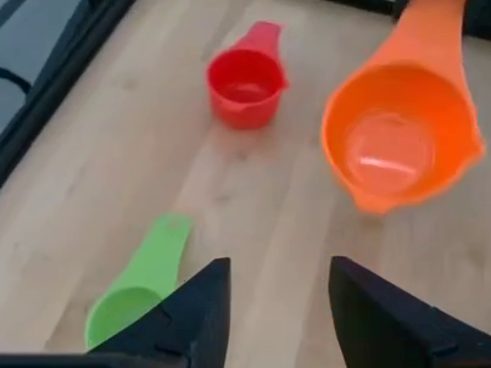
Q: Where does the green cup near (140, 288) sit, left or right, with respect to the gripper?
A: left
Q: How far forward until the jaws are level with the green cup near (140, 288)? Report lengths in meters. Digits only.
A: 0.160
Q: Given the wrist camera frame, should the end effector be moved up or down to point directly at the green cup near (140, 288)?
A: down
